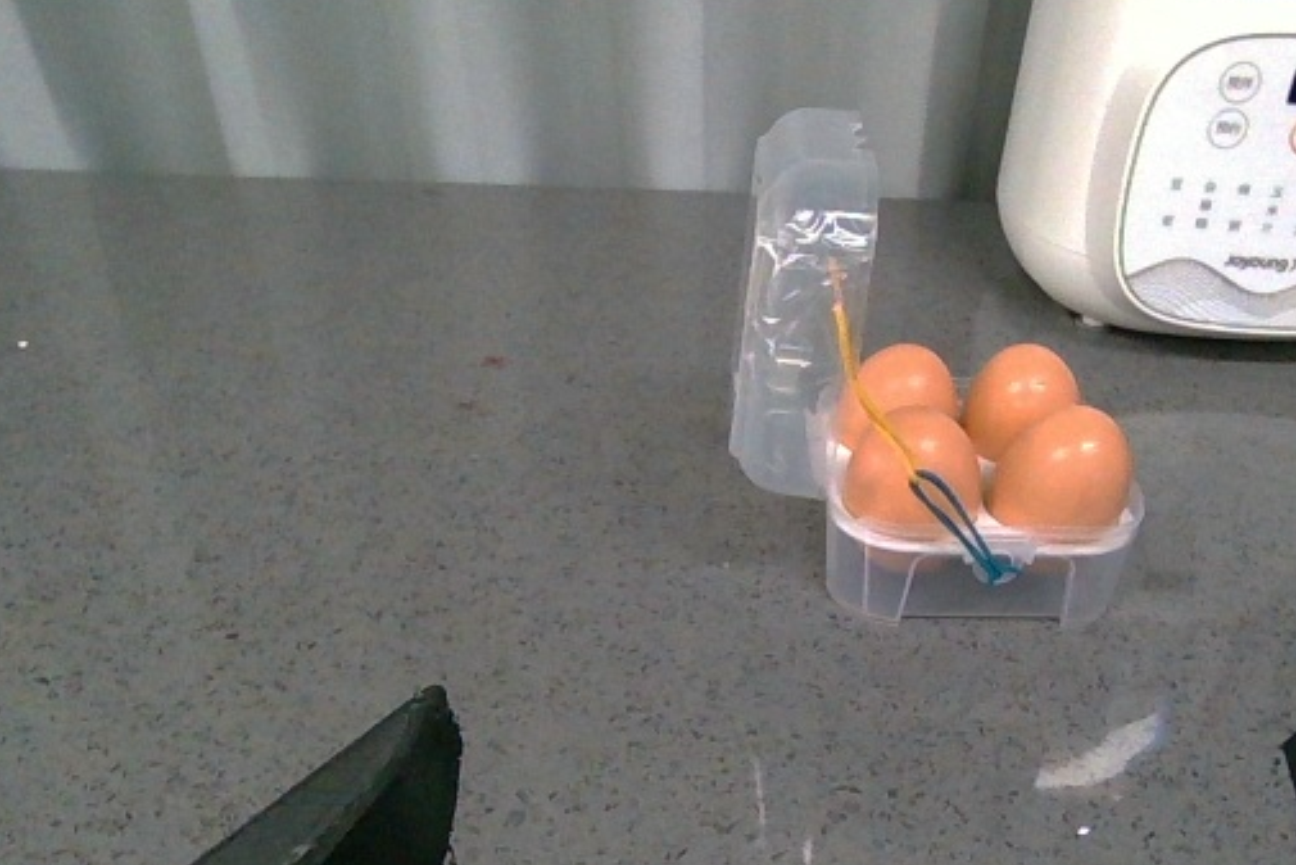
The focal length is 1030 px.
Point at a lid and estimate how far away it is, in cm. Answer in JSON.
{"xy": [817, 168], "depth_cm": 26.9}
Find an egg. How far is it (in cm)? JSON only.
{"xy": [1027, 381], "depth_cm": 34.7}
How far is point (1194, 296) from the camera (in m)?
0.481
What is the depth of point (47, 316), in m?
0.495
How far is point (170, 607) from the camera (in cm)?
31.4
